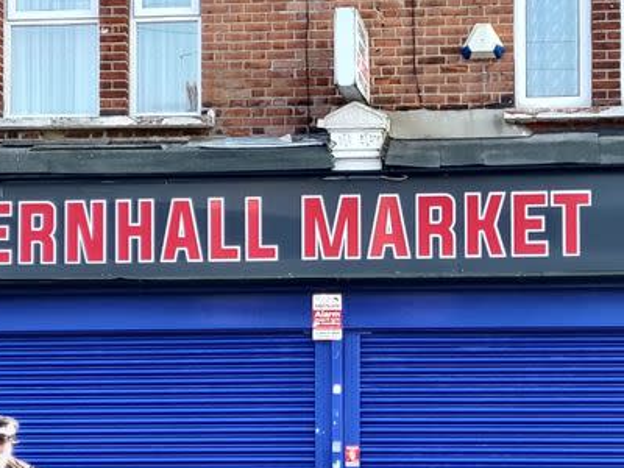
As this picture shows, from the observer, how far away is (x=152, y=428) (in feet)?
36.9

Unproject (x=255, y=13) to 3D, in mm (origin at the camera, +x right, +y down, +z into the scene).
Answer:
(-447, -1738, 11677)

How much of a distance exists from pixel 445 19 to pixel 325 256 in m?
2.16

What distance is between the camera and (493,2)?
1143cm

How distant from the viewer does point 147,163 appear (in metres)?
11.1

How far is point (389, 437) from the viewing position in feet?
36.0

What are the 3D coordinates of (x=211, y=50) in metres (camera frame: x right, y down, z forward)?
(-0.79, -1.45, 11.71)

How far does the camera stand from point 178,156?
11.1m

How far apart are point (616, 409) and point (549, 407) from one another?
0.49 m

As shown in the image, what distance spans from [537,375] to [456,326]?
0.71m

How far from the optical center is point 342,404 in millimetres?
10948

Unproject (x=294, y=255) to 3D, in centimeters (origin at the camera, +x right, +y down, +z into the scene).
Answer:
(-13, 16, 1087)

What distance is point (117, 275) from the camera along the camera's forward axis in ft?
36.1

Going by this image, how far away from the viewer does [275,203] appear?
1095 centimetres

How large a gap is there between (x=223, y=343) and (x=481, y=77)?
2858 millimetres

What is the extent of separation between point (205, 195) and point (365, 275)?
135 centimetres

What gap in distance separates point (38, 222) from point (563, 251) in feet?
12.9

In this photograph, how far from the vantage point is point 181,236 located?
1098 centimetres
